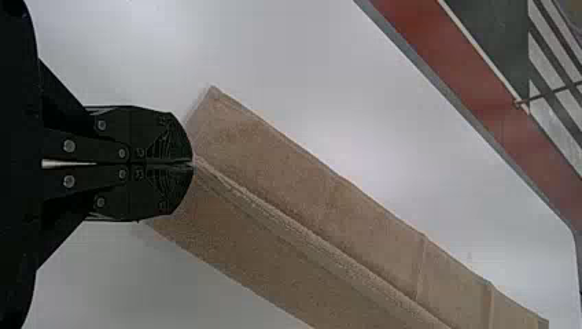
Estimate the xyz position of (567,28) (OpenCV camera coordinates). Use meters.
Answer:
(4.840, -2.375, 5.177)

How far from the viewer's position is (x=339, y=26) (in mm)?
486

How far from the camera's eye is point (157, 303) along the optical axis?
0.260 metres

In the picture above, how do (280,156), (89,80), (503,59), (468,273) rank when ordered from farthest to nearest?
(503,59)
(468,273)
(280,156)
(89,80)

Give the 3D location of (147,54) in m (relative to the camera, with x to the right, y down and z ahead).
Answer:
(-0.149, -0.113, 0.306)

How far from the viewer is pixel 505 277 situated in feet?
1.916

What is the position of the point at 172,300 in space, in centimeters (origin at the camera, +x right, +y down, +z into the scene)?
(-10.8, 12.5, 26.7)

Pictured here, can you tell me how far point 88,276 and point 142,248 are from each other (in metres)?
0.043

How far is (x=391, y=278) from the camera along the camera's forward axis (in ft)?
1.353

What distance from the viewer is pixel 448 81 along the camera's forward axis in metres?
2.368

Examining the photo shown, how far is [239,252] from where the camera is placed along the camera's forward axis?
11.89 inches

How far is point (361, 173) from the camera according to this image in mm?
434

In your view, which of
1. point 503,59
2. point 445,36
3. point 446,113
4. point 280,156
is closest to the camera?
point 280,156

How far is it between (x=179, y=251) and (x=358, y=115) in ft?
1.042

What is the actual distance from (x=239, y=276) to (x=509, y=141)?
10.635 feet

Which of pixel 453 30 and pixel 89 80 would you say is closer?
pixel 89 80

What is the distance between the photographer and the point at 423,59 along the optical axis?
2.243 metres

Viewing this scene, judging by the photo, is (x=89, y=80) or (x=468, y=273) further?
(x=468, y=273)

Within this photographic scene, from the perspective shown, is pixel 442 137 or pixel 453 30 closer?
pixel 442 137

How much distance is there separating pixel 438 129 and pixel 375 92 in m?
0.175

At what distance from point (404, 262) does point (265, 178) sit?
250 millimetres

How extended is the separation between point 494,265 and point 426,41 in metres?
2.213

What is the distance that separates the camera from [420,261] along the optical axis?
0.454 meters
